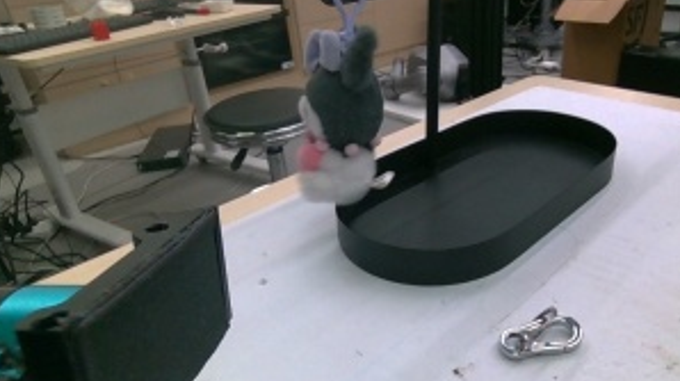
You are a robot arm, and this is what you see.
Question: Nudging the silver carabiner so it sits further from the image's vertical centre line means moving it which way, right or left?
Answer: right

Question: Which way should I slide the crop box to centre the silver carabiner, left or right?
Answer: right

